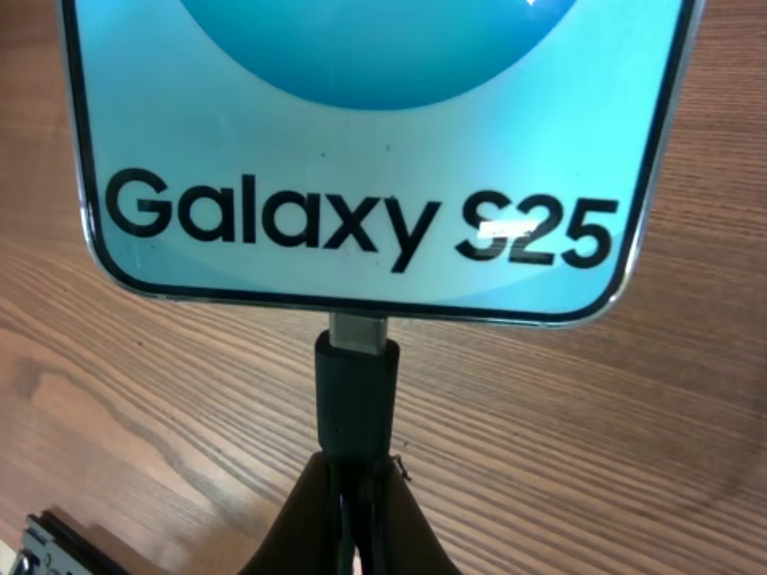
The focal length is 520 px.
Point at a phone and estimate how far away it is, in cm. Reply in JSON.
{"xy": [363, 157], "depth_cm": 5.7}
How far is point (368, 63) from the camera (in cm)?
5.4
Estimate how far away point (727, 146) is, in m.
0.265
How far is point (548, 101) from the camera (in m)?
0.054
